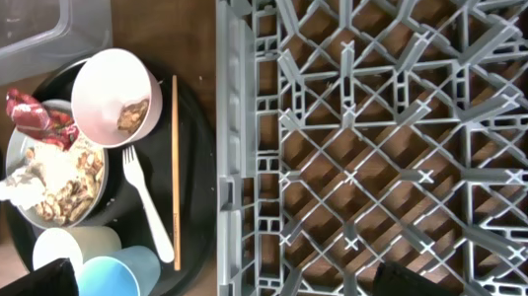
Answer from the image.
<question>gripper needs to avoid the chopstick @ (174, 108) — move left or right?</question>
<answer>right</answer>
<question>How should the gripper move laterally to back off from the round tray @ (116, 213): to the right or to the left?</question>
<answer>right</answer>
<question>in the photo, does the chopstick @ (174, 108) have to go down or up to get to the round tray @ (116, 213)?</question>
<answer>down</answer>
